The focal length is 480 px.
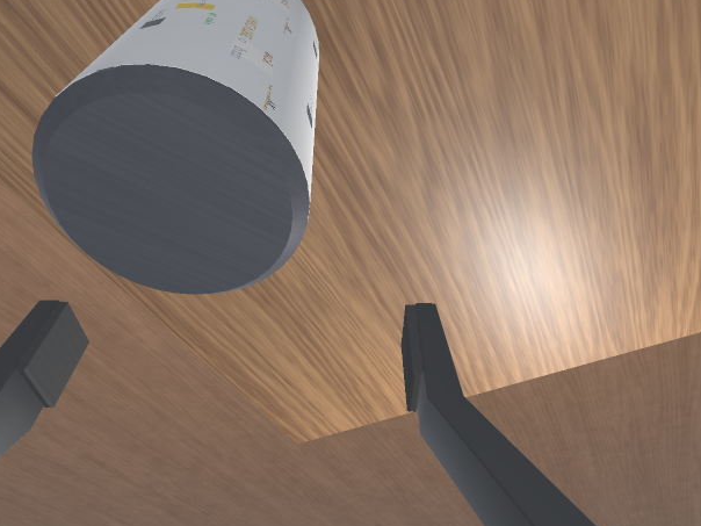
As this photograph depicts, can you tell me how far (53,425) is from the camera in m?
1.706

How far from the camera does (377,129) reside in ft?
0.770

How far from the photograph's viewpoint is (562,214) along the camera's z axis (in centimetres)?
27.2

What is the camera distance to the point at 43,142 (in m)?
0.105

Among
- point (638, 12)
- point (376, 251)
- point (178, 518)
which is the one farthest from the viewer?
point (178, 518)

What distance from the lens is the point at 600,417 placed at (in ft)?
5.799

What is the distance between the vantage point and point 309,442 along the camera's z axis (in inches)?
72.23

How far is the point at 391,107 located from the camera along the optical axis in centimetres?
22.8

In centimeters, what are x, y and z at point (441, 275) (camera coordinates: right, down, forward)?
(5.7, 0.8, 30.1)

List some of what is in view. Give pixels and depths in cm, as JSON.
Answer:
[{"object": "can", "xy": [189, 141], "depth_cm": 10.4}]

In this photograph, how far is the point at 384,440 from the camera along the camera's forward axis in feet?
6.030

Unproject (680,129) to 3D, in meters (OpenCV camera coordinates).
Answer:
(0.164, -0.066, 0.239)

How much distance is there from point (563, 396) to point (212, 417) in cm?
123.2

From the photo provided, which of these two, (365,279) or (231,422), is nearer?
(365,279)

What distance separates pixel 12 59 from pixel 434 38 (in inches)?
7.26

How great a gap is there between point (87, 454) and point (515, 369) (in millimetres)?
1985

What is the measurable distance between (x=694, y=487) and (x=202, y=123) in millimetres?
2827

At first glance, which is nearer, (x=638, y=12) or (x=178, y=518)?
(x=638, y=12)
